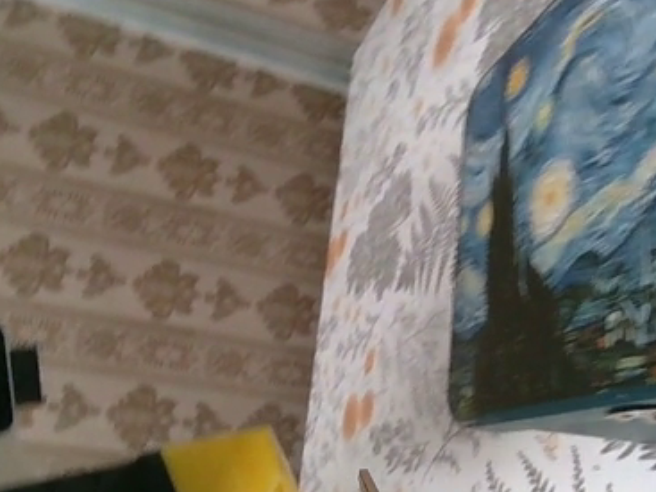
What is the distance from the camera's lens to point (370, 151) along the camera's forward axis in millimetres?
681

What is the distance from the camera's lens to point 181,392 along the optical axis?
770 mm

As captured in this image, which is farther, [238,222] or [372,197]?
[238,222]

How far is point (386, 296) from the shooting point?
21.42 inches

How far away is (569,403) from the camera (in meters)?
0.163

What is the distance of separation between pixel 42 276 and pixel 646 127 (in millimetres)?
716

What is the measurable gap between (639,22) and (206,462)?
189 mm

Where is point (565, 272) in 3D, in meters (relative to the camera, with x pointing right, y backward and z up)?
(0.062, -0.177, -0.007)

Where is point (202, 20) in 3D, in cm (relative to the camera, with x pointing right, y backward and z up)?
(-14.5, -87.2, 26.3)

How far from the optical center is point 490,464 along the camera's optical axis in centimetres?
33.4

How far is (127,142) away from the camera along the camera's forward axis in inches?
32.74

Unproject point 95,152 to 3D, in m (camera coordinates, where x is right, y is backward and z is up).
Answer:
(-0.255, -0.818, 0.100)

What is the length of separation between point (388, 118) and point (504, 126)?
0.417 m

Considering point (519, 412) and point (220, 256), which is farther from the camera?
point (220, 256)

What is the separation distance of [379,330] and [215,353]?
301mm

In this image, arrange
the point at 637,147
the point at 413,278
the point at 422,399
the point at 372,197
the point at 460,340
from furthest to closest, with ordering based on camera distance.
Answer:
1. the point at 372,197
2. the point at 413,278
3. the point at 422,399
4. the point at 460,340
5. the point at 637,147

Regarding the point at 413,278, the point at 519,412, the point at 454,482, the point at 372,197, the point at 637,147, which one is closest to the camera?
the point at 637,147

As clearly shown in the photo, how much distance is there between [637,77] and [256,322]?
0.678 metres

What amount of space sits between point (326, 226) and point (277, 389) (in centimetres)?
20.7

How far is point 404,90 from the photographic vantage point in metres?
0.617

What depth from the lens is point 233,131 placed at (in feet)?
2.856

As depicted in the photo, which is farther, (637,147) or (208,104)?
(208,104)

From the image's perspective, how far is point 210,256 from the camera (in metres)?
0.821
